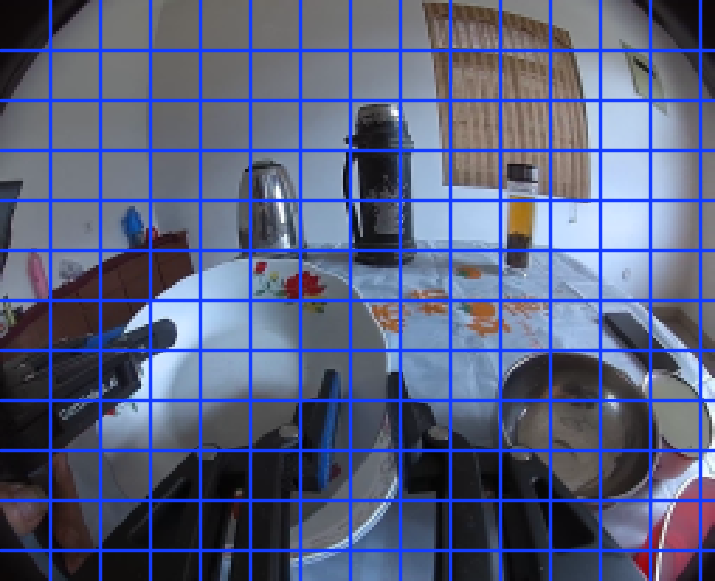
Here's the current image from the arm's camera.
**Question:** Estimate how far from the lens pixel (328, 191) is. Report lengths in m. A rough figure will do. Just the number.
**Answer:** 1.72

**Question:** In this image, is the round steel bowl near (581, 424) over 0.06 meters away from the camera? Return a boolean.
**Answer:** True

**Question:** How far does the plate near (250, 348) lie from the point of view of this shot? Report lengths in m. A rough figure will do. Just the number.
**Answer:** 0.17

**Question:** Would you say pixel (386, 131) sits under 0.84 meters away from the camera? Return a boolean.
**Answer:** True

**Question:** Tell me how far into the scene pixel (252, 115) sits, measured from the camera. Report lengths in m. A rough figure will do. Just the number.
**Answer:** 1.52

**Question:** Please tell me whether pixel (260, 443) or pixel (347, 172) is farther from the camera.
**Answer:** pixel (347, 172)

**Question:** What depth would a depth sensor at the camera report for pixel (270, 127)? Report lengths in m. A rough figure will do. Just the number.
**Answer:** 1.55

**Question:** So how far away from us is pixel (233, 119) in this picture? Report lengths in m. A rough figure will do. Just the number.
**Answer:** 1.54

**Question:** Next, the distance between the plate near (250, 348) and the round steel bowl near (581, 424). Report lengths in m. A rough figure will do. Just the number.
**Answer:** 0.23

